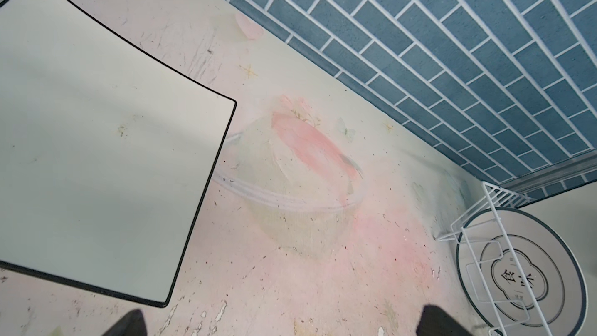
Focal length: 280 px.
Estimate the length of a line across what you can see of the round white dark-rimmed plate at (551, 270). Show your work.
Physical size ≈ 16.7 cm
Edges: (479, 314), (563, 241)
Apparent size = √((563 - 479)² + (314 - 241)²) = 111 px
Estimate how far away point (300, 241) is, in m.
0.335
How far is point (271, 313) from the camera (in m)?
0.278
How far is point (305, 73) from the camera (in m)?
0.494
